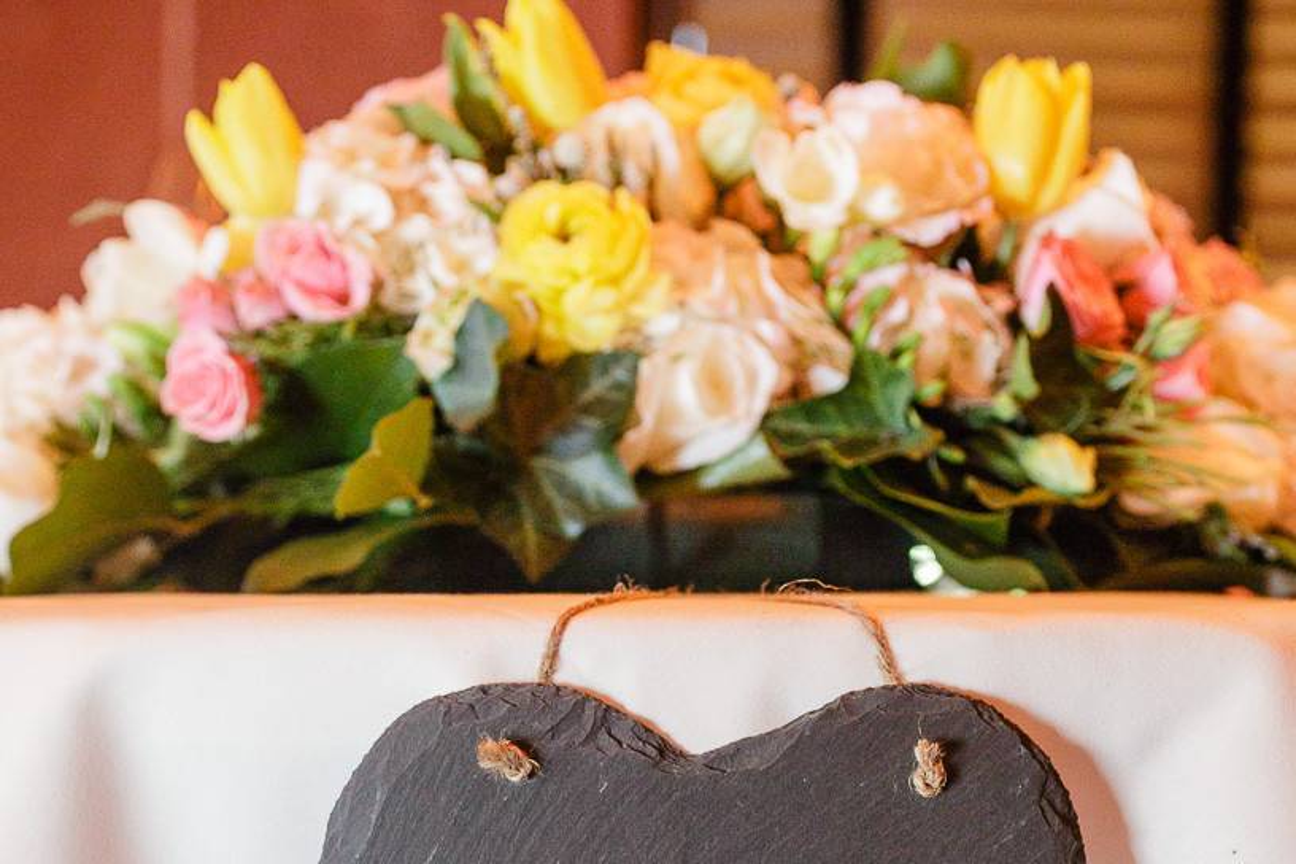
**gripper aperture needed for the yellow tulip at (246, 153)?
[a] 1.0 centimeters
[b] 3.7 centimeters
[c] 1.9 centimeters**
[b]

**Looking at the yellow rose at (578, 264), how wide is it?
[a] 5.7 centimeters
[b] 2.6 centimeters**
[a]

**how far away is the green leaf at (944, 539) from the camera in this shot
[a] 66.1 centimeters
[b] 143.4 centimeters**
[a]

